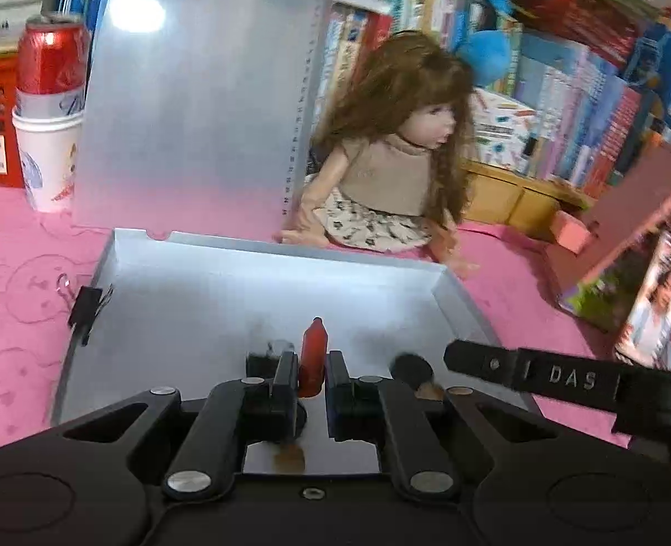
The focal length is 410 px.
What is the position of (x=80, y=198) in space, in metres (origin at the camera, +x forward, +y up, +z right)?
(0.313, 0.066, -0.226)

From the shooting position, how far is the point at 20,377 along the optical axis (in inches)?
7.65

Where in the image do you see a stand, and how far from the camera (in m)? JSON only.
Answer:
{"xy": [631, 210], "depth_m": 0.404}

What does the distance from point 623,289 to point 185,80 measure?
543 millimetres

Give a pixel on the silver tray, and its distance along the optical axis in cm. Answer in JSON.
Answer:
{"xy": [183, 301], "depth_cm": 28.9}

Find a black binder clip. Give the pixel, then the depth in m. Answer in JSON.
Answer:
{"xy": [261, 360], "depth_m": 0.251}

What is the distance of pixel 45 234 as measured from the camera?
0.985ft

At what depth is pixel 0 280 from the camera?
9.52 inches

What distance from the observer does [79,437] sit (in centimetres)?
6.8

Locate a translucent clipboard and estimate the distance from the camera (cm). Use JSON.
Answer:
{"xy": [200, 96], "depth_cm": 34.4}

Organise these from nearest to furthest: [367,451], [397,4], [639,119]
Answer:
[367,451] < [397,4] < [639,119]

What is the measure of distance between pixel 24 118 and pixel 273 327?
0.278m

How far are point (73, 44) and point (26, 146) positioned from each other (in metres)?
0.100

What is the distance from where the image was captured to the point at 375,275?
1.211ft

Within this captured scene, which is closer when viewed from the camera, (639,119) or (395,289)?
(395,289)

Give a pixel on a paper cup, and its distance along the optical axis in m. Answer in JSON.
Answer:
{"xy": [48, 160], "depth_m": 0.293}

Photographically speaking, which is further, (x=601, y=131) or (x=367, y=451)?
(x=601, y=131)

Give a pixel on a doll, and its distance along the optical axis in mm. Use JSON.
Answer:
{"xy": [393, 162], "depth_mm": 408}

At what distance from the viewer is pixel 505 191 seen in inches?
21.78

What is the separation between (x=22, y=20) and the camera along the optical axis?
0.239 meters

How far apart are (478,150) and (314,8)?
28.3 centimetres

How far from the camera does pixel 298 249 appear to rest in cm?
34.1

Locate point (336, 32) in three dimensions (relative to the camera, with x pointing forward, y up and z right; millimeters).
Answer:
(393, 259, 4)
